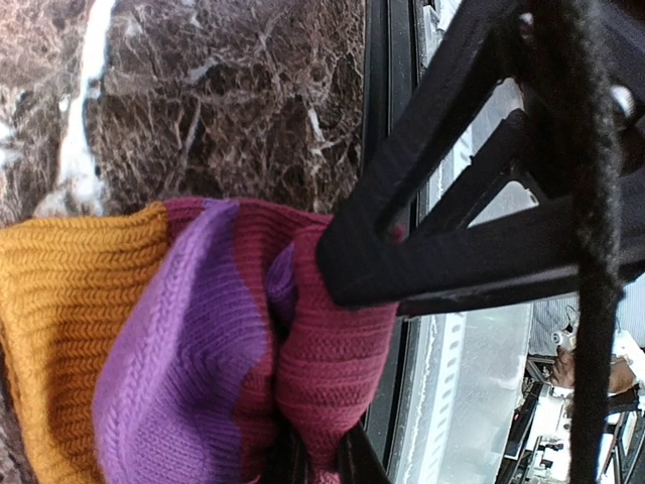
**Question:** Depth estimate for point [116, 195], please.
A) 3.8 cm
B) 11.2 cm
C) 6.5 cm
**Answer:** C) 6.5 cm

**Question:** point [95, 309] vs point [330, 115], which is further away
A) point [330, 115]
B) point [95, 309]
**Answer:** A) point [330, 115]

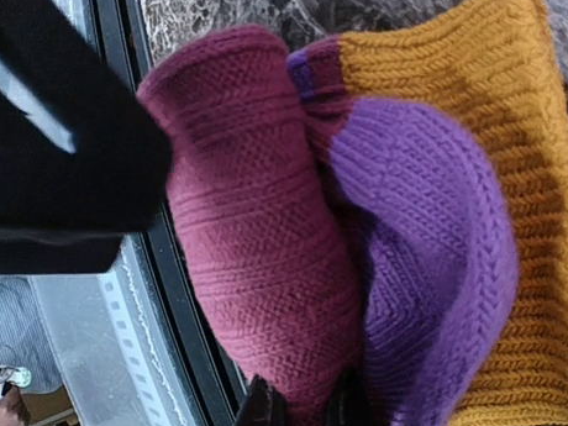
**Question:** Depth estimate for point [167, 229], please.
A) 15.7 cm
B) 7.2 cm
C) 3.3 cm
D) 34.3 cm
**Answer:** A) 15.7 cm

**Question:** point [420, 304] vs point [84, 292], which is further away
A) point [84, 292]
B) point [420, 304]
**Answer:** A) point [84, 292]

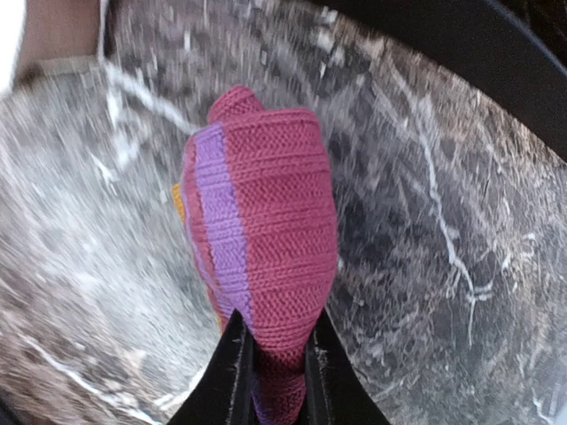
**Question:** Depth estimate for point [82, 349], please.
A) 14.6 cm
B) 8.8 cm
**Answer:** A) 14.6 cm

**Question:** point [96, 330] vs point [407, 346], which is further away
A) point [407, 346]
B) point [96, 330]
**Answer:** A) point [407, 346]

